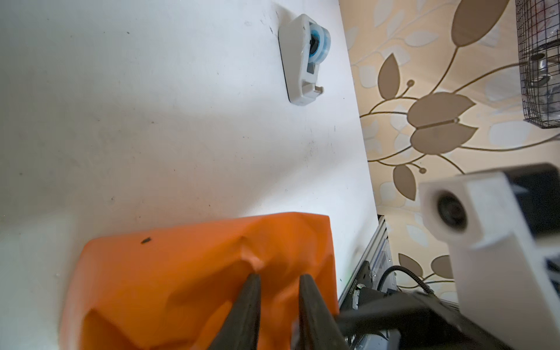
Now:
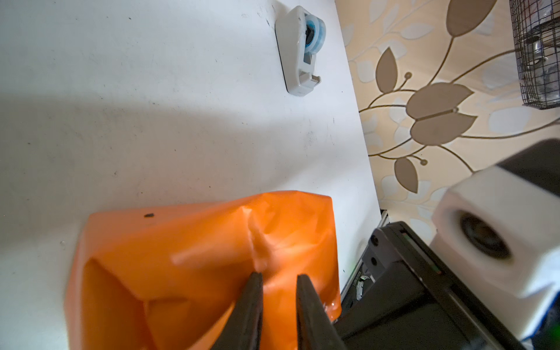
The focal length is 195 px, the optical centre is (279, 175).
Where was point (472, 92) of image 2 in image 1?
[473, 103]
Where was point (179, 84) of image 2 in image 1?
[179, 100]
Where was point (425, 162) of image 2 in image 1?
[424, 170]
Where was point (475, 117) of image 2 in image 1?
[476, 129]
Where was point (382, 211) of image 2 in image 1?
[379, 216]
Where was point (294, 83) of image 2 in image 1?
[296, 94]
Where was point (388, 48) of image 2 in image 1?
[392, 54]
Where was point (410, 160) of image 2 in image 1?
[409, 167]
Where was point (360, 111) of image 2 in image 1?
[361, 116]
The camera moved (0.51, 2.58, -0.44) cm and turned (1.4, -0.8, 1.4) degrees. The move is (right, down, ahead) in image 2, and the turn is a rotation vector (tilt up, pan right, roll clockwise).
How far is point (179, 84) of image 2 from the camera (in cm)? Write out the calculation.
Same point in image 1: (179, 100)
Lens distortion: small
Corrected for the turn = (179, 100) rotated by (-1.4, 0.8, -1.4) degrees = (182, 108)
Shift in y = 108 - 84 = 24 px
Pixels from centre = 108 - 175 = -67 px
Depth = (focal length * move down - pixels from centre * move ahead) / shift = (195 * 2.58 - (-67) * (-0.44)) / 24 = (503.1 - 29.48) / 24 = 473.62 / 24 = 19.7 cm
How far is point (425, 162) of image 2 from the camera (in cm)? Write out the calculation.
Same point in image 1: (424, 170)
Lens distortion: small
Corrected for the turn = (424, 170) rotated by (-1.4, 0.8, -1.4) degrees = (428, 171)
Shift in y = 171 - 162 = 9 px, too small to triangulate
Depth by eye ≈ 56.2 cm
